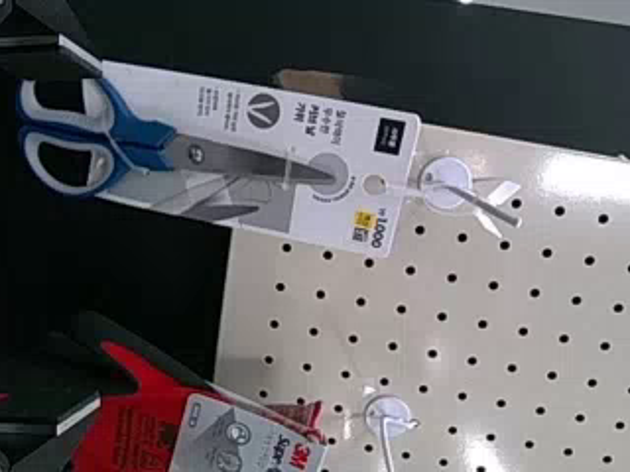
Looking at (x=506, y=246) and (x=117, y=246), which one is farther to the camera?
(x=117, y=246)

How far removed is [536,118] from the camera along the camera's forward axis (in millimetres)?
292

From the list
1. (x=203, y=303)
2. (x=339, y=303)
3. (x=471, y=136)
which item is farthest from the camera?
(x=203, y=303)

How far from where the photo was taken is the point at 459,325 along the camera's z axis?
309 millimetres

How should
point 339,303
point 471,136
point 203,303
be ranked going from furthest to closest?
point 203,303 → point 339,303 → point 471,136

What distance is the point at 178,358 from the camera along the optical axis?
34.7cm

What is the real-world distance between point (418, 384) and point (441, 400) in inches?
0.88

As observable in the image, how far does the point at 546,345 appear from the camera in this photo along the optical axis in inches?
12.19

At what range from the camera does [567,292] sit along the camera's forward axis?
0.986 feet

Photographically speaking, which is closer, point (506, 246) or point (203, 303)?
point (506, 246)

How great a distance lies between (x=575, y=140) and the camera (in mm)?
292

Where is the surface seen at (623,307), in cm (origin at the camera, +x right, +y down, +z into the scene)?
(21.7, 5.1, 30.1)

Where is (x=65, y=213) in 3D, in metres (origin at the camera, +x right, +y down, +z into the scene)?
(-0.196, -0.018, 0.330)

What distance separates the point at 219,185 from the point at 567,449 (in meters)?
0.327

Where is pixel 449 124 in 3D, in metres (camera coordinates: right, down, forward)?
(0.093, -0.077, 0.294)

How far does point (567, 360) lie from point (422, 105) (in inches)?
8.39

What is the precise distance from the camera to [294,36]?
11.43 inches

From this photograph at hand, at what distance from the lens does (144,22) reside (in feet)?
0.967

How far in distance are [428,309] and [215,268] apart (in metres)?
0.162

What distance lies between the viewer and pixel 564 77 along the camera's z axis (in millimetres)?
286

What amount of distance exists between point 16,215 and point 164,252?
125 millimetres

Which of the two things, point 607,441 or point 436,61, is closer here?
point 436,61

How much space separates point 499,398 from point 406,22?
0.278 meters
